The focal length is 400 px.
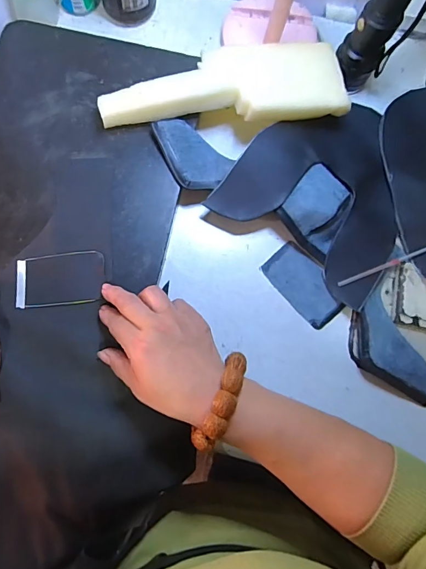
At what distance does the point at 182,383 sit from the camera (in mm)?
317

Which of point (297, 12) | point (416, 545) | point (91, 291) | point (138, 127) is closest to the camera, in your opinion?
point (416, 545)

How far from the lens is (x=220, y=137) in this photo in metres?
0.452

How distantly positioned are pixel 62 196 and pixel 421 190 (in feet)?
1.235

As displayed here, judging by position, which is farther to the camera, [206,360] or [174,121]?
[174,121]

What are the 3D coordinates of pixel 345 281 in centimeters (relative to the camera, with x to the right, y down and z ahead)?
(13.1, -0.5, 42.1)

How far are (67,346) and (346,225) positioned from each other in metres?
0.304

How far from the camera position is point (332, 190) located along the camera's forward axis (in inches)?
16.70

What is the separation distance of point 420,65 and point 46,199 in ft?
1.532

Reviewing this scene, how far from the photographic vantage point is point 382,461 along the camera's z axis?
0.312 m

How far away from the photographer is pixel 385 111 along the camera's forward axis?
1.513ft

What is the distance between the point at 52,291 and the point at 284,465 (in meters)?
0.252

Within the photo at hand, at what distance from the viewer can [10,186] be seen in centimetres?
39.6

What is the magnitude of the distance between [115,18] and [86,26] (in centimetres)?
4.2

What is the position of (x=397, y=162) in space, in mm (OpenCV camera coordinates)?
(198, -135, 450)

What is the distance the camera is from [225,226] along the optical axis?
435 millimetres

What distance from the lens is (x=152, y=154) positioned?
41.4 cm

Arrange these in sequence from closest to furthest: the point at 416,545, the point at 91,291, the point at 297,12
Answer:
the point at 416,545
the point at 91,291
the point at 297,12

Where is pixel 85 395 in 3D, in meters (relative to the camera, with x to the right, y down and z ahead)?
(-0.115, 0.097, 0.351)

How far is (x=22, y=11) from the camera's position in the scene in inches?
17.28

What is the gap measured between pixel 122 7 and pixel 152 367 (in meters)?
0.414

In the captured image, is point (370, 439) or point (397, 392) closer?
point (370, 439)

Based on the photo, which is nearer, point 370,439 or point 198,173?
point 370,439
